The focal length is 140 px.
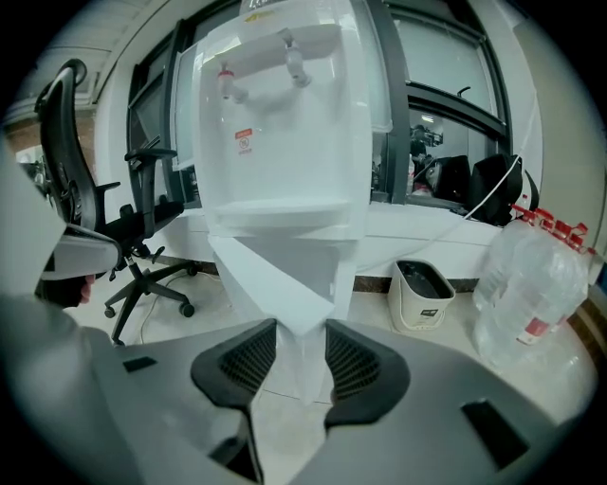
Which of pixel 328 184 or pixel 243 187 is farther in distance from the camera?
pixel 243 187

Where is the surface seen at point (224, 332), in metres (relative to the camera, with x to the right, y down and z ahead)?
(-0.047, 0.051, 0.072)

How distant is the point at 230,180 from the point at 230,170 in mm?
17

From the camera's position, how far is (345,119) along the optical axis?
0.15 metres

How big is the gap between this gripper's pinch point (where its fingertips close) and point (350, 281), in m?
0.20

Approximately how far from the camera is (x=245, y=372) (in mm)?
64

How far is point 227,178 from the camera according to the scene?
23.0 centimetres

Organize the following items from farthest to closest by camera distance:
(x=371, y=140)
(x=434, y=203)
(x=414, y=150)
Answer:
1. (x=414, y=150)
2. (x=434, y=203)
3. (x=371, y=140)

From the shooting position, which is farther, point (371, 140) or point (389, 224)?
point (389, 224)

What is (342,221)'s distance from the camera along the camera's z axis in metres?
0.20

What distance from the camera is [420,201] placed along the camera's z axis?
654 millimetres

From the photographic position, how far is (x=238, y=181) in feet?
0.75

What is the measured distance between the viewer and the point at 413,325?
369 millimetres

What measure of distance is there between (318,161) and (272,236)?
132 mm

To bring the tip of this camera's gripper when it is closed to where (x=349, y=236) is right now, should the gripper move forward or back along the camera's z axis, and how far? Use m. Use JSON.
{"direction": "forward", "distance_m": 0.097}

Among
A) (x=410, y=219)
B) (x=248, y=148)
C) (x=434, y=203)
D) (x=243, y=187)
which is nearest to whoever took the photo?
(x=248, y=148)

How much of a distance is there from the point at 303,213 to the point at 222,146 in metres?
0.20

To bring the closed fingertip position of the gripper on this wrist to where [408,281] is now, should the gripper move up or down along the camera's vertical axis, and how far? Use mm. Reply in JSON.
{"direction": "down", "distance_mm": 84}

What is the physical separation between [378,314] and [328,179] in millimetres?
553

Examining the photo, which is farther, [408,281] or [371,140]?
[408,281]

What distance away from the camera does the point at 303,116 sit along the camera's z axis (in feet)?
0.55

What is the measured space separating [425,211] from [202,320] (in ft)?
3.55

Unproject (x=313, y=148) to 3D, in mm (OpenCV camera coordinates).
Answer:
(15, -144, 184)

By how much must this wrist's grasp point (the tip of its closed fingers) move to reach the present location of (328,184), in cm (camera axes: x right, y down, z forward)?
(4.5, -14.7, 9.6)

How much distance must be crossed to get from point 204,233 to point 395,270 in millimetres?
909

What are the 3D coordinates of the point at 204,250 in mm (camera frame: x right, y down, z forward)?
(-560, 19, 719)

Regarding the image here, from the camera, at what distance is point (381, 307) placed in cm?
53.8
